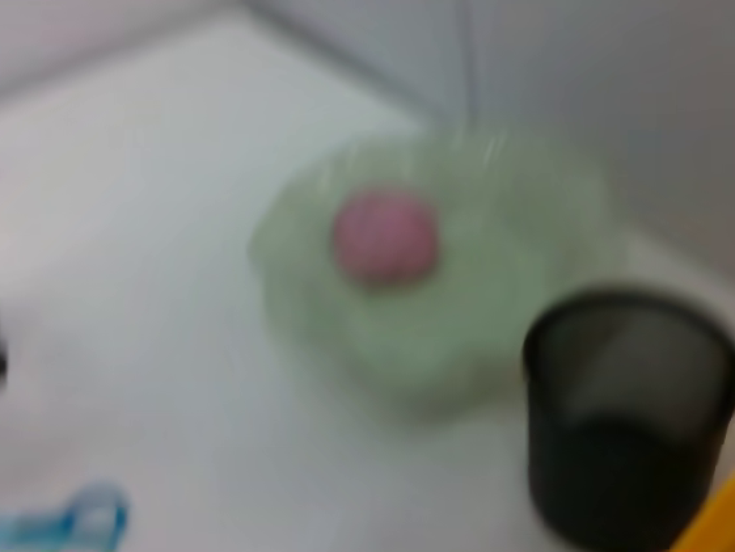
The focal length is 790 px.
the plate at pixel (535, 211) / the spot at (637, 416) distance: 6.4 in
closer: the spot at (637, 416) or the plate at pixel (535, 211): the spot at (637, 416)
more distant of the spot at (131, 216) / the spot at (39, 430): the spot at (131, 216)
distance the spot at (249, 357) to the spot at (131, 216): 7.4 in
dist the spot at (39, 430) to the spot at (570, 459): 11.7 in
